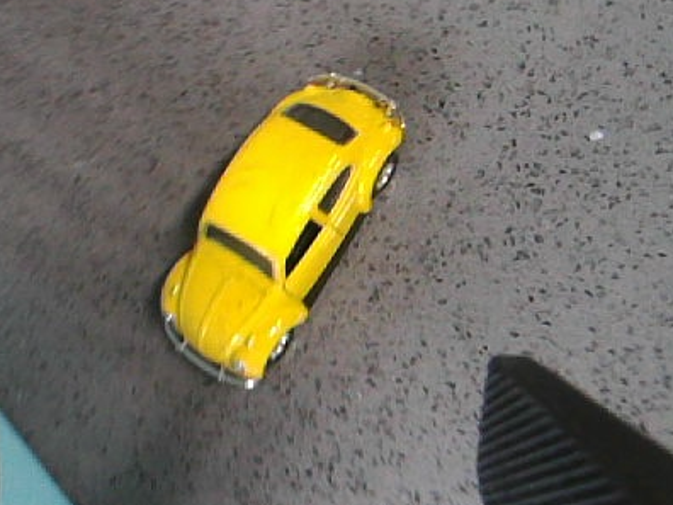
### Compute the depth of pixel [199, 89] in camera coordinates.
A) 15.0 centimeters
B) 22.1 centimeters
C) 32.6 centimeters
C) 32.6 centimeters

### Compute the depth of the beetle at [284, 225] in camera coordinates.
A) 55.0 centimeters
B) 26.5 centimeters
B) 26.5 centimeters

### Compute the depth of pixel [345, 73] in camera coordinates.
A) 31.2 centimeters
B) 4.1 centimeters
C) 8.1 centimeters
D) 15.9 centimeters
A) 31.2 centimeters

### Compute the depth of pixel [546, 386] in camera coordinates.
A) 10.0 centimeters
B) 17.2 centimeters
A) 10.0 centimeters

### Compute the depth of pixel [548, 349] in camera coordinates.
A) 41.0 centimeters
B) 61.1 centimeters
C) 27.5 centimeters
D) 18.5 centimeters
C) 27.5 centimeters

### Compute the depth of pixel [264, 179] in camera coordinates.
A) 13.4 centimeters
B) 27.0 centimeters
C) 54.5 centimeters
B) 27.0 centimeters

